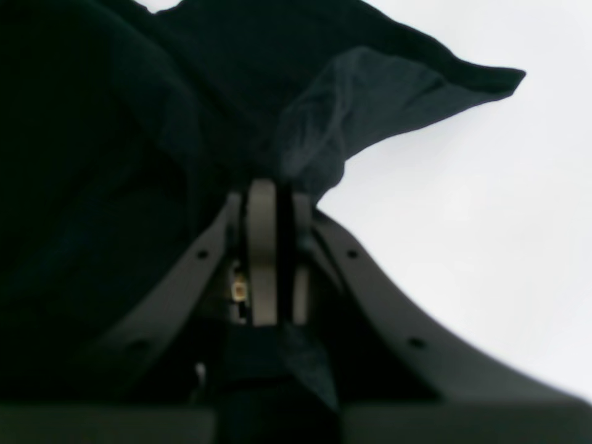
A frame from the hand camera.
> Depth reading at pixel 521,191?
21.8 cm
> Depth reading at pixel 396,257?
21.2 cm
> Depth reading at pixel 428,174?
21.7 cm
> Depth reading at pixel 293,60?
18.5 cm
